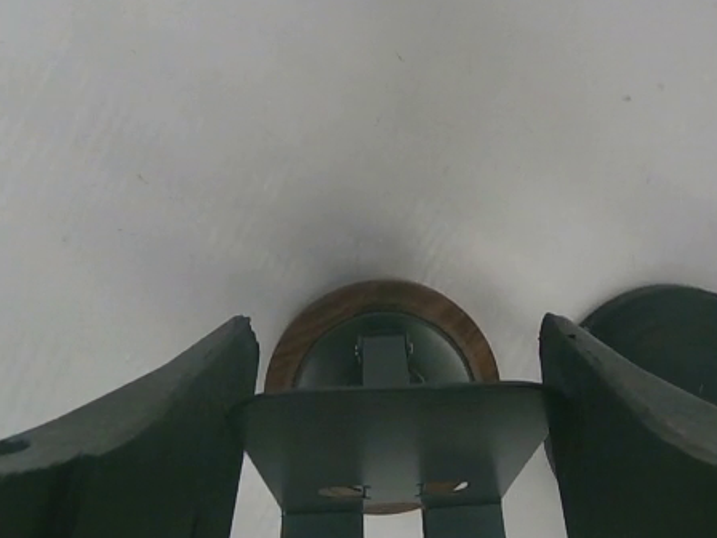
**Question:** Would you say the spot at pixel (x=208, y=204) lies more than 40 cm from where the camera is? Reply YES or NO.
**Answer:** NO

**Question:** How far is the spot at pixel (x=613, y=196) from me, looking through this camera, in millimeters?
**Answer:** around 261 mm

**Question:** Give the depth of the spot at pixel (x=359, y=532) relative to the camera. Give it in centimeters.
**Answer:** around 17.2 cm

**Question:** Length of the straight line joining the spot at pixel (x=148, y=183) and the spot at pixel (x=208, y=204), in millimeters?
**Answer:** around 24 mm

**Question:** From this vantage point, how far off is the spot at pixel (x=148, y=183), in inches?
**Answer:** around 9.7 in

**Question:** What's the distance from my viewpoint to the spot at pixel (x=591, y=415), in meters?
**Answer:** around 0.104 m

